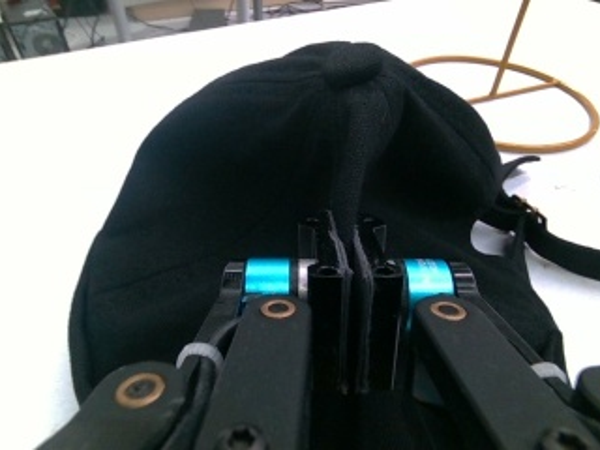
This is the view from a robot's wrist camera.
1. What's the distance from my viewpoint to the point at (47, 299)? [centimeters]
18.0 centimetres
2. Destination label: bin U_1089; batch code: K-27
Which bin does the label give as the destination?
The label gives bin U_1089 as the destination.
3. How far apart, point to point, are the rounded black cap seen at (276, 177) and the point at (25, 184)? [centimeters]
17.1 centimetres
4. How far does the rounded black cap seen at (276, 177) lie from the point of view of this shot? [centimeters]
16.1 centimetres
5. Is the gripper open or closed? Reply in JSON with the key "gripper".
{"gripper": "closed"}
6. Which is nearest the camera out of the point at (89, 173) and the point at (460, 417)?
the point at (460, 417)
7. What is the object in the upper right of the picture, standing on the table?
a gold-coloured wire stand
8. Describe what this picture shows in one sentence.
A robot gripper with black fingers and blue cylindrical parts is in front of a black cap on a white table, with a gold-coloured wire ring stand behind it.
